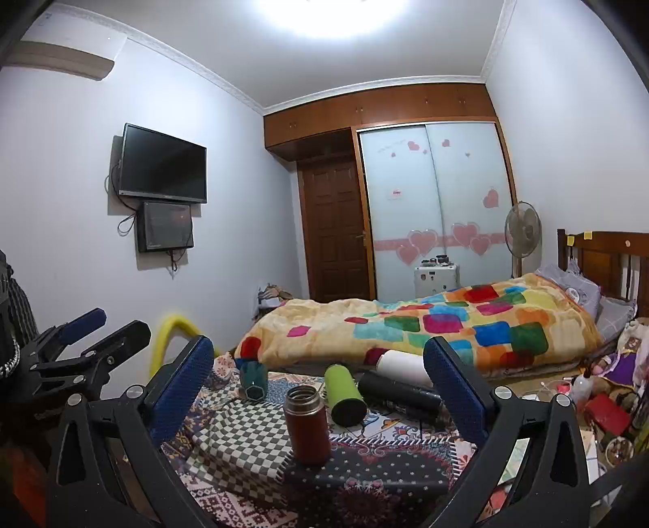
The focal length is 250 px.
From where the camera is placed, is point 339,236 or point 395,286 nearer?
point 395,286

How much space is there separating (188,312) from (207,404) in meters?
1.122

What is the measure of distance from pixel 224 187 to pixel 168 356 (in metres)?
1.405

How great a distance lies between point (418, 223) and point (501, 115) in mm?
1496

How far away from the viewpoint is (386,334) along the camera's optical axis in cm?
84.0

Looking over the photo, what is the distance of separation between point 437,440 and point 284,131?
2.938m

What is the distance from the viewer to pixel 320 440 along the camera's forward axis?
0.996 ft

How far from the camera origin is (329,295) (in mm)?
3265

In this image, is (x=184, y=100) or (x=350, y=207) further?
(x=350, y=207)

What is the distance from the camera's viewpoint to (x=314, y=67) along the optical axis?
1.794 m

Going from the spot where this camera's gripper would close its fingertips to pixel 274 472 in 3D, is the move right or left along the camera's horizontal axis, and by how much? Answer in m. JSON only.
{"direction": "left", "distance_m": 0.066}

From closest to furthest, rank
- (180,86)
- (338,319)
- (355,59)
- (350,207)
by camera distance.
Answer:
(338,319)
(180,86)
(355,59)
(350,207)

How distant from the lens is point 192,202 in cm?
153.1

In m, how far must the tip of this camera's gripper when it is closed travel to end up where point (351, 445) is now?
0.338

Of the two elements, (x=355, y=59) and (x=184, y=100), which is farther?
(x=355, y=59)

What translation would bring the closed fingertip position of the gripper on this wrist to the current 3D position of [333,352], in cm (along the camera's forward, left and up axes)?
(67.9, -5.4, -24.0)

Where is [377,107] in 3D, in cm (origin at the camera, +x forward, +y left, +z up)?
(214.5, -61.9, 166.1)

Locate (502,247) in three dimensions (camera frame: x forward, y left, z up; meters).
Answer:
(1.913, -1.764, 0.209)

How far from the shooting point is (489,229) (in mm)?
1948

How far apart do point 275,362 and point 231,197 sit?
1630mm

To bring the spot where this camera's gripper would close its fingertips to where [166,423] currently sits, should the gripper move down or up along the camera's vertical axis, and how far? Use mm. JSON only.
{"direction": "down", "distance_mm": 21}

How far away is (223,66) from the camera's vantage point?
5.060 ft

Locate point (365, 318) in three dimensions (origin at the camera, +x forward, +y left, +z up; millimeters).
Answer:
(1055, -208, -211)

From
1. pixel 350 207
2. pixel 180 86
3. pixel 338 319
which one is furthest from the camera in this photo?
pixel 350 207

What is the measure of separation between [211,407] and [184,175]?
58.71 inches

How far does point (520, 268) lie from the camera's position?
1739 mm

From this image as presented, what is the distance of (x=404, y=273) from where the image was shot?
232.1 centimetres
